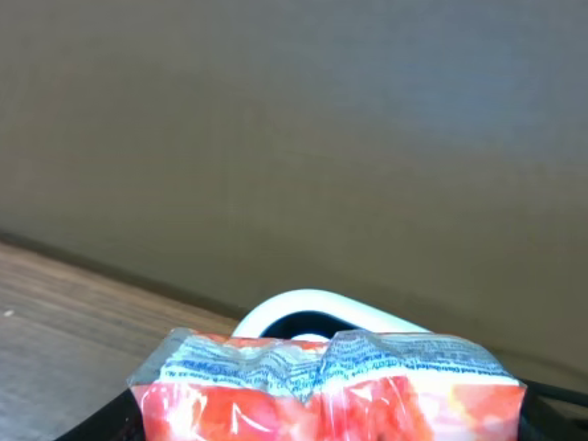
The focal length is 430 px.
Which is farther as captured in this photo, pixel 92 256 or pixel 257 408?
pixel 92 256

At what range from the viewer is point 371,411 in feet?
0.224

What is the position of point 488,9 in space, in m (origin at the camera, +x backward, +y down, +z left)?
(-0.102, -0.052, -0.048)

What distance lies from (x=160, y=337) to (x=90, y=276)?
55 millimetres

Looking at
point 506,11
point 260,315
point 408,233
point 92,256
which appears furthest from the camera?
point 92,256

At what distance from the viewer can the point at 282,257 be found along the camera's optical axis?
0.197m

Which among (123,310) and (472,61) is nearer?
(472,61)

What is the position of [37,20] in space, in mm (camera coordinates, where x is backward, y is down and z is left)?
(-152, -68, 87)

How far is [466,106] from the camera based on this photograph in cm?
12.1

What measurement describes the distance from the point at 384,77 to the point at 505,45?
0.109 feet

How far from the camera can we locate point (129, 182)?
19.5 cm

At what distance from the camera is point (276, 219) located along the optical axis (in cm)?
18.1

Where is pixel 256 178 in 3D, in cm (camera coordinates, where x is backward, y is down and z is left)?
(-16.9, -1.6, 1.4)

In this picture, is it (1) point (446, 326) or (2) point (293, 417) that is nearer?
(2) point (293, 417)

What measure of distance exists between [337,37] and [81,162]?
0.436 ft

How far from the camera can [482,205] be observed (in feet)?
0.466

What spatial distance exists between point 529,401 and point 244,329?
3.14 inches

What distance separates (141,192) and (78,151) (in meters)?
0.031

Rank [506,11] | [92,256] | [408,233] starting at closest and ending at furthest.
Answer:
[506,11]
[408,233]
[92,256]

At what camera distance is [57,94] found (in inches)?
6.82

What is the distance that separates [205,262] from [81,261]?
77 mm

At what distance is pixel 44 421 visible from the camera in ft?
0.607

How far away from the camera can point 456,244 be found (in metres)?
0.157
